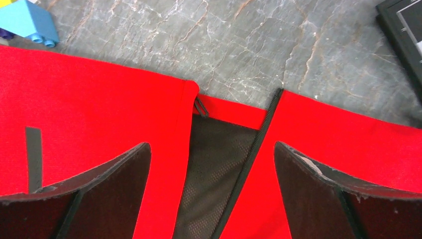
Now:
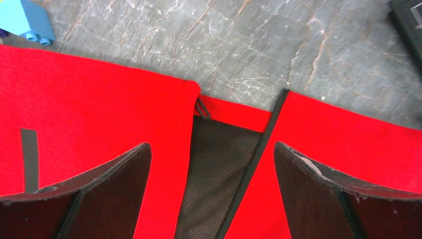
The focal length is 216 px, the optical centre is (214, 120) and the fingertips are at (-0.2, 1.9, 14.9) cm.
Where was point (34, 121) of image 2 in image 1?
[38, 120]
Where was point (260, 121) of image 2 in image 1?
[256, 119]
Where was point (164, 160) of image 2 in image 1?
[164, 157]
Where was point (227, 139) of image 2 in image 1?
[224, 136]
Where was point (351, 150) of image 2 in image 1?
[342, 146]
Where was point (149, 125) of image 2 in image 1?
[149, 123]
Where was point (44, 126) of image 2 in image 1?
[47, 124]
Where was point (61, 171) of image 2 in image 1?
[64, 169]
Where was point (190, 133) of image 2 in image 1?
[188, 131]
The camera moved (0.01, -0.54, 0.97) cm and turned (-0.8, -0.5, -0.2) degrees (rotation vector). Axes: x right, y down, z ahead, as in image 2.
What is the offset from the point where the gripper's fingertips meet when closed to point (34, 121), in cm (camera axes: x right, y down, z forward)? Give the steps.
Same point in image 1: (38, 120)
Lens distortion: small
With the camera's turn undone = (38, 120) rotated by (0.8, 0.5, 0.2) degrees = (41, 116)
Disparity in x = 41 - 34 = 7 px, too small to triangulate
Depth ≈ 23.4 cm
Right of the camera ≈ -19.8 cm
Down from the camera ≈ 0.1 cm
From the fingertips = (right, down, depth) - fingertips = (-19.8, 0.1, 23.4) - (-0.2, 1.9, 14.9) = (-19.6, -1.8, 8.5) cm
Between the fingers? no
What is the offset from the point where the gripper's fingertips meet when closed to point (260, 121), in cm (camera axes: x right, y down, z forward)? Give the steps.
Same point in image 1: (256, 119)
Lens distortion: small
With the camera's turn undone = (256, 119) rotated by (0.8, 0.5, 0.2) degrees = (258, 116)
Disparity in y = 116 - 121 = -5 px, too small to triangulate
Depth ≈ 22.7 cm
Right of the camera = (x - centre x) · depth / focal length = (260 - 214) · 22.7 / 216 = 4.8 cm
Down from the camera = (y - centre y) · depth / focal length = (121 - 120) · 22.7 / 216 = 0.1 cm
From the fingertips = (right, down, depth) - fingertips = (4.8, 0.1, 22.7) - (-0.2, 1.9, 14.9) = (5.0, -1.8, 7.8) cm
Between the fingers? no
